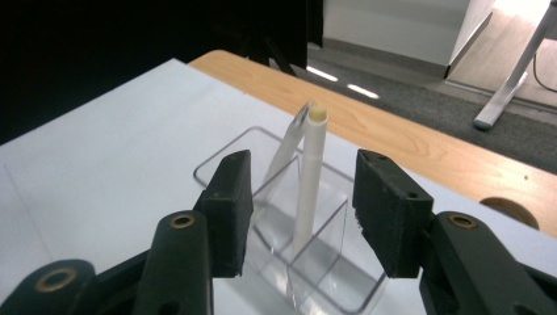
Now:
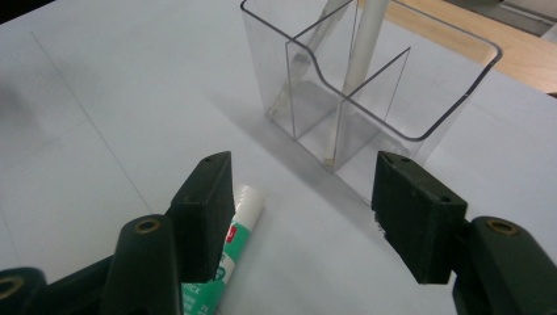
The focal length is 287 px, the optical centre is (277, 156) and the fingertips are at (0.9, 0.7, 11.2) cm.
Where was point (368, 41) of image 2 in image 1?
[309, 196]
